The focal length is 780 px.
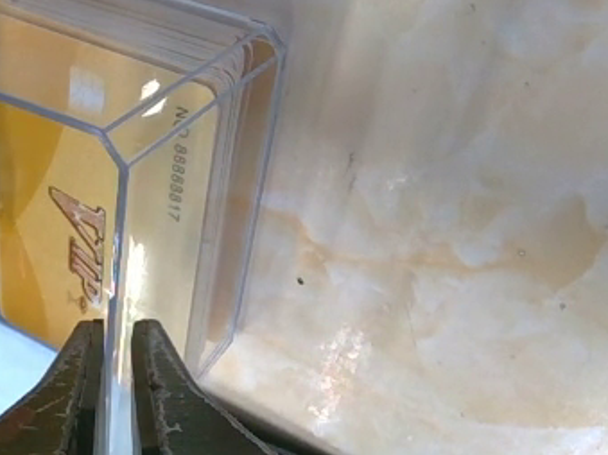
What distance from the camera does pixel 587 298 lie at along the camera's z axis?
167mm

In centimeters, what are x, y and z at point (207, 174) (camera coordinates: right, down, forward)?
(-2.0, -1.0, 15.3)

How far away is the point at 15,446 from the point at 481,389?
0.425 ft

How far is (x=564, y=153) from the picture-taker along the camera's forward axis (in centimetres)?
15.5

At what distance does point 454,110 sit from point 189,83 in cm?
5.2

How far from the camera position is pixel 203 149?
149 millimetres

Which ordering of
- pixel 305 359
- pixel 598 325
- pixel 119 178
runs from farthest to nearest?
1. pixel 305 359
2. pixel 598 325
3. pixel 119 178

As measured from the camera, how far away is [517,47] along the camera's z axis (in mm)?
149

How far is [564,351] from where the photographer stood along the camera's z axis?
0.175 meters

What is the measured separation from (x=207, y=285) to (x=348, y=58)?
66 mm

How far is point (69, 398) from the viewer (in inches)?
3.81

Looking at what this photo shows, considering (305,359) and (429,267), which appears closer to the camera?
(429,267)

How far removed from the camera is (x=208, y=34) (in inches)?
6.35

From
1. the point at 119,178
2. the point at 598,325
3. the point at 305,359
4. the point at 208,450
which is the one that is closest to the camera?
the point at 208,450

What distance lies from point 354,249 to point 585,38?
66mm

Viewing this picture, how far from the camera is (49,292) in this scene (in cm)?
18.4

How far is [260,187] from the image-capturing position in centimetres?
18.6

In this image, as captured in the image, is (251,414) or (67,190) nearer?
(67,190)

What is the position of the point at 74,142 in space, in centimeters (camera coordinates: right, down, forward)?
(-4.8, -1.8, 15.7)

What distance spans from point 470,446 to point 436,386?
18mm

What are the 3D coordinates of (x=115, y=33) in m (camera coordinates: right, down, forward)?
(-0.038, -0.039, 0.152)

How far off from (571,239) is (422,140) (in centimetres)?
3.4

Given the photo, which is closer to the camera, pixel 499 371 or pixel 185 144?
pixel 185 144
